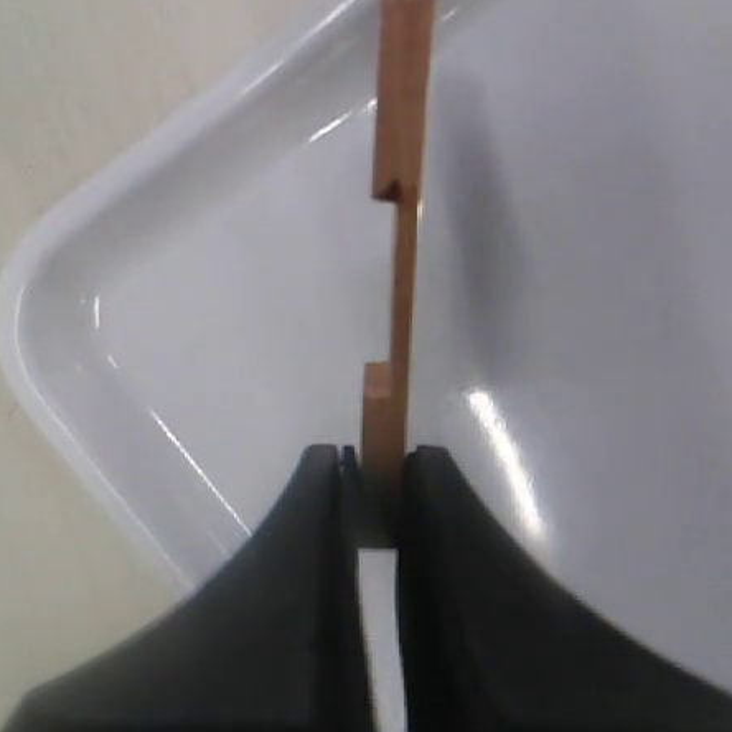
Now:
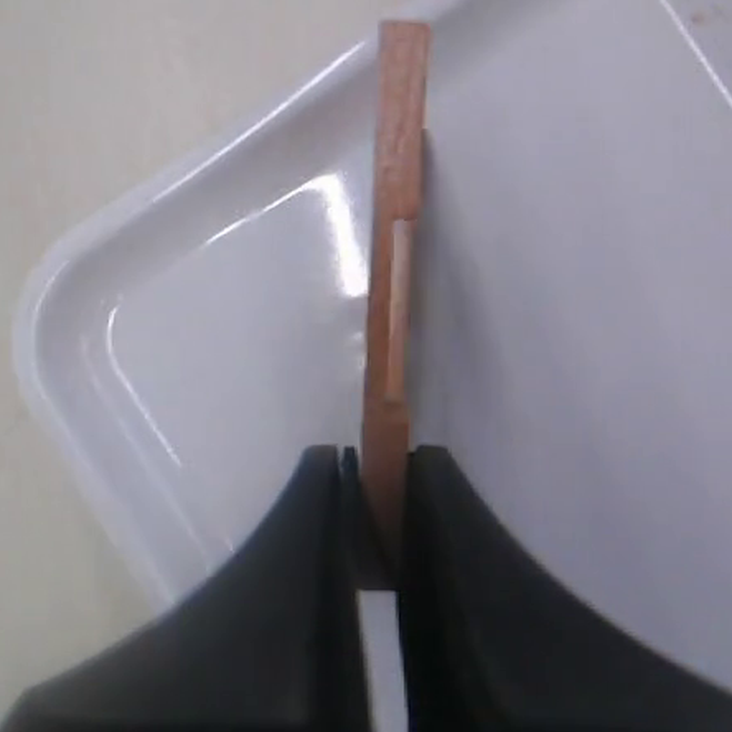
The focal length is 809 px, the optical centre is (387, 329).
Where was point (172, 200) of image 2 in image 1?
[154, 173]
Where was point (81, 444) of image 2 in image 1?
[82, 439]
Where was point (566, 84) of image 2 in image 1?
[616, 16]
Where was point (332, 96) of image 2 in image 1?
[330, 42]
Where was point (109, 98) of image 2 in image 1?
[72, 51]
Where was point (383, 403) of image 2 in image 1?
moved
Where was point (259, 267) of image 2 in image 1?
[257, 247]
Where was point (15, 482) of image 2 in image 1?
[20, 474]
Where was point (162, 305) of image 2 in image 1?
[154, 291]
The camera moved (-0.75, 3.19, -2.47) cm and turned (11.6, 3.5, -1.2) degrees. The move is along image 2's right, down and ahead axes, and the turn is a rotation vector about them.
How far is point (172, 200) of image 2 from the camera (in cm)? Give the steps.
Match in image 1: (154, 173)
Lens distortion: small
Corrected for the turn = (154, 173) rotated by (-11.6, -3.5, 1.2) degrees = (106, 332)
Parallax in y = 332 − 200 = 132 px
Pixels from centre = 332 − 329 = 3 px
Depth = (focal length × move down − pixels from centre × move ahead) / parallax = (809 × 3.19 − 3 × (-2.47)) / 132 = (2580.71 − (-7.41)) / 132 = 2588.12 / 132 = 19.6 cm
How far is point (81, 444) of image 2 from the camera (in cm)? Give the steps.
Match in image 1: (82, 439)
Lens distortion: small
Corrected for the turn = (82, 439) rotated by (-11.6, -3.5, 1.2) degrees = (3, 611)
Parallax in y = 611 − 444 = 167 px
Pixels from centre = 611 − 329 = 282 px
Depth = (focal length × move down − pixels from centre × move ahead) / parallax = (809 × 3.19 − 282 × (-2.47)) / 167 = (2580.71 − (-696.54)) / 167 = 3277.25 / 167 = 19.6 cm
